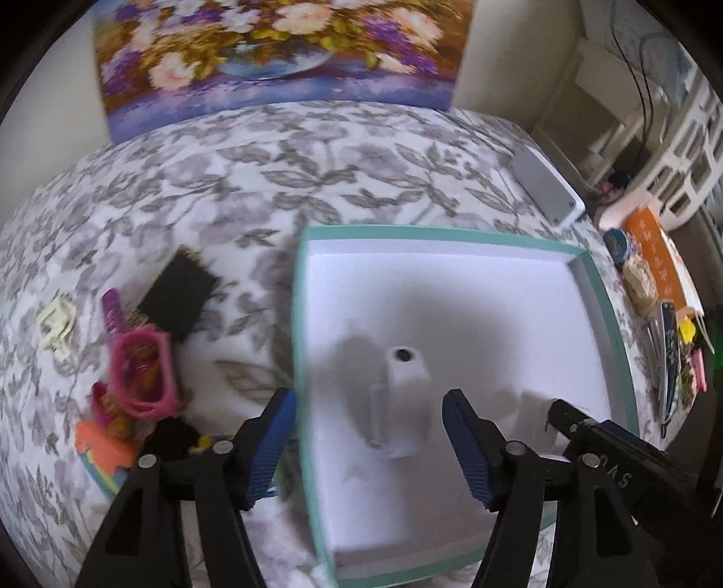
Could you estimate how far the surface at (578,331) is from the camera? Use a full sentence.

The picture puts the surface at (578,331) at a depth of 8.6 inches.

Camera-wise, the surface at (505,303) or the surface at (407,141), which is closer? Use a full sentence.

Out of the surface at (505,303) and the surface at (407,141), closest to the camera is the surface at (505,303).

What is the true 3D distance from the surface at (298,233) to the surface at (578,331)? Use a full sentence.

The 3D distance between the surface at (298,233) and the surface at (578,331) comes to 11.1 inches.

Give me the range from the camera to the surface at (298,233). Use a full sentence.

The picture puts the surface at (298,233) at a depth of 8.5 inches.

